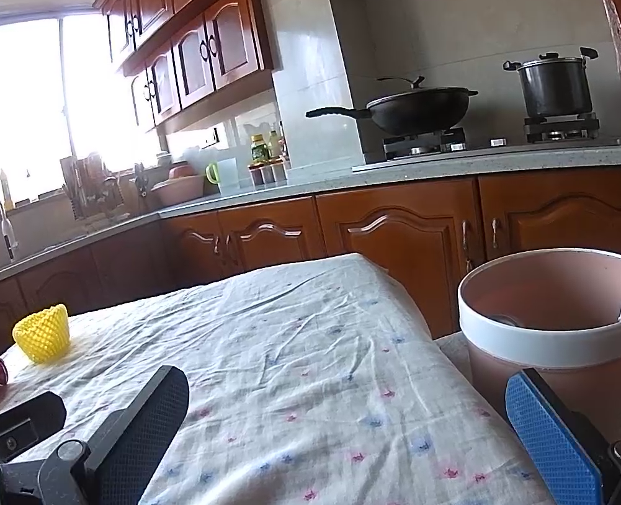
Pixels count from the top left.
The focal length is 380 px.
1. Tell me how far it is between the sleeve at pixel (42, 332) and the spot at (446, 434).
0.54 m
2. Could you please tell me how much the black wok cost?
Sorry, the photo can't show that.
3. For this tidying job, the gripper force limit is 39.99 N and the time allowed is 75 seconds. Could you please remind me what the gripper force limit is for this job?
The gripper force limit is 39.99 N.
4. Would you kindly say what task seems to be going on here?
It looks like a gripper is tidying up a cloth-covered table, perhaps putting items into the nearby bin.
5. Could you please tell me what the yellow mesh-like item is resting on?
The star-patterned cloth
